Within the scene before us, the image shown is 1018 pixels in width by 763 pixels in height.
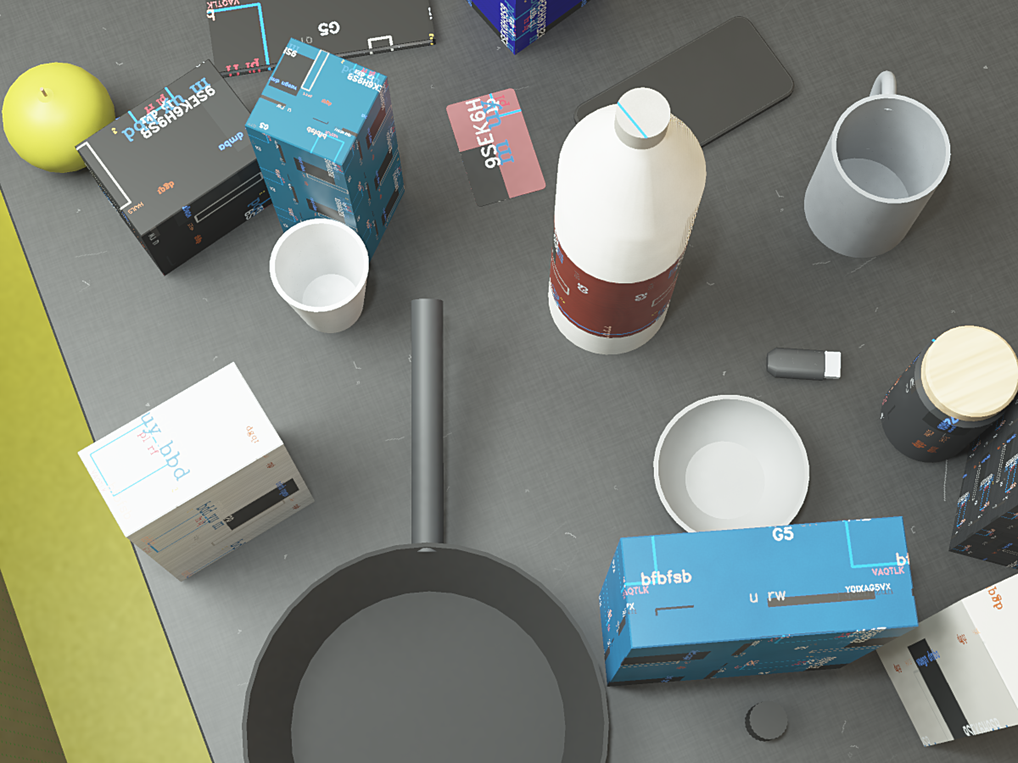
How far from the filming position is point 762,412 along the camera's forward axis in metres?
1.133

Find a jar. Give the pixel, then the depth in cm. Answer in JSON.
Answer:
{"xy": [950, 393], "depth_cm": 103.9}

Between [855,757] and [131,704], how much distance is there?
3.772ft

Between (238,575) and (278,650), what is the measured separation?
0.075 meters

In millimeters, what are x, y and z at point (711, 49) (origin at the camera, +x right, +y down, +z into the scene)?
(154, -253, 1235)

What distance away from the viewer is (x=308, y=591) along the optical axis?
1.083 m

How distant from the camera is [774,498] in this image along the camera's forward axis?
1.136 metres

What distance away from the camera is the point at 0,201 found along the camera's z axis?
2.183 metres

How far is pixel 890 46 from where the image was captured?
1.245m

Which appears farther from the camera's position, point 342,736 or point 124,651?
point 124,651

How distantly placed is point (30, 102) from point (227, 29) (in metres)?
0.167

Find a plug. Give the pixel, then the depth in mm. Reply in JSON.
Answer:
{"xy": [803, 364], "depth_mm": 1161}

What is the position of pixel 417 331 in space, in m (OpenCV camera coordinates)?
(-0.062, -0.035, 1.108)

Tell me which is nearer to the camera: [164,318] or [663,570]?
[663,570]

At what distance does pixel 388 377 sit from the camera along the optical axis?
3.843ft

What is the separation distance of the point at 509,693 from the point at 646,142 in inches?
16.24

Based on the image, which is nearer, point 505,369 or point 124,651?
point 505,369

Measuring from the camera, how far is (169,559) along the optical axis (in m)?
1.063

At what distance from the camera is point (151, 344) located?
117.8 cm
